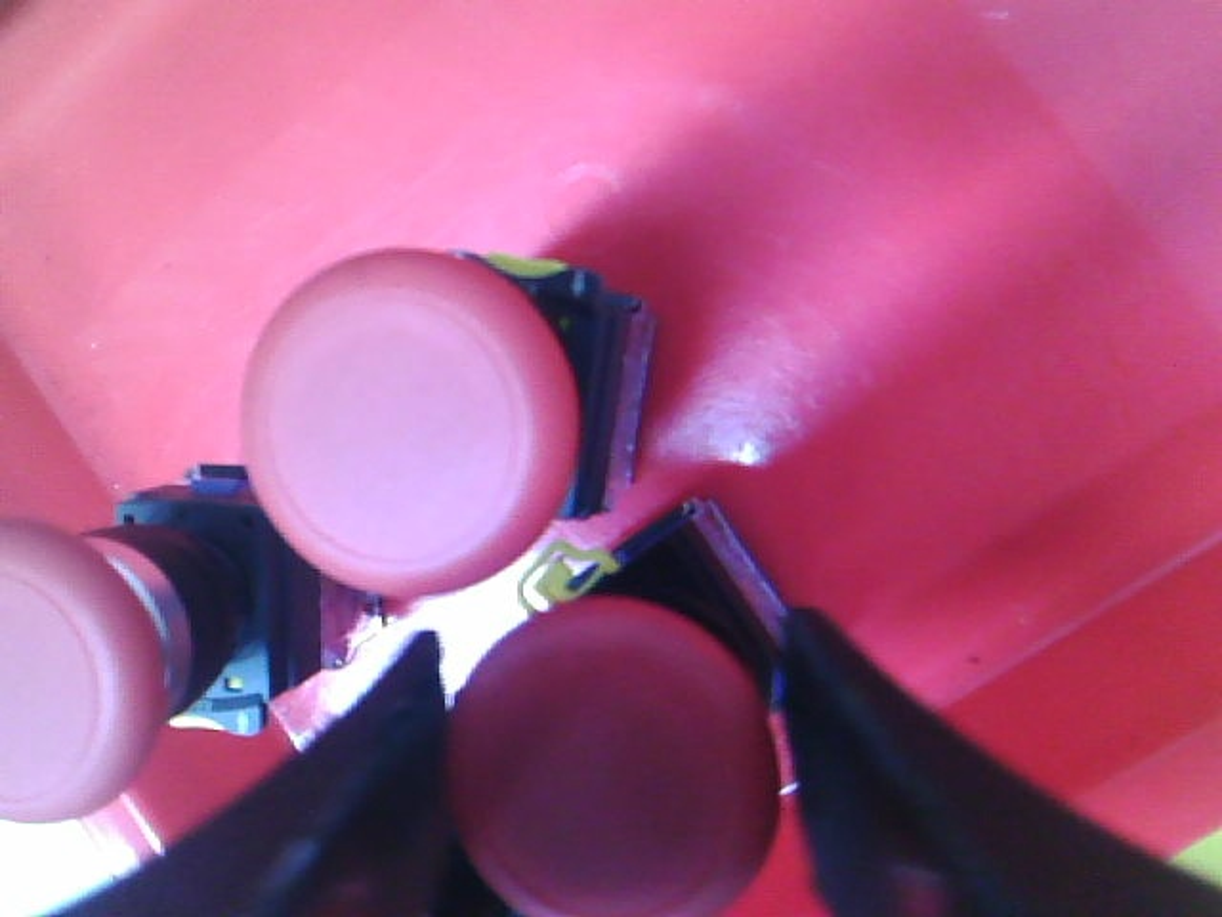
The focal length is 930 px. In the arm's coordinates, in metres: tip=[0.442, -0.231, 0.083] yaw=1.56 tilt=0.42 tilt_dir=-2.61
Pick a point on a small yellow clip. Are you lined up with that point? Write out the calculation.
Small yellow clip: at (558, 568)
Where the gripper would land: (623, 692)
Gap right in the image ≈ -0.024 m
Gap up in the image ≈ 0.007 m
Image right, in the arm's axes = (cos(yaw), sin(yaw)) = (cos(1.56), sin(1.56)) = (0.011, 1.000)
Image up, in the arm's axes = (-sin(yaw), cos(yaw)) = (-1.000, 0.011)
Move = gap right × image right + gap up × image up = -0.024 × (0.011, 1.000) + 0.007 × (-1.000, 0.011) = (-0.007, -0.024) m
Target = tip + move = (0.442, -0.231) + (-0.007, -0.024) = (0.435, -0.255) m
Distance to move = √((-0.007)² + (-0.024)²) = 0.025 m
Lined up (within 0.02 m)? 0.025 ≥ 0.02, so no
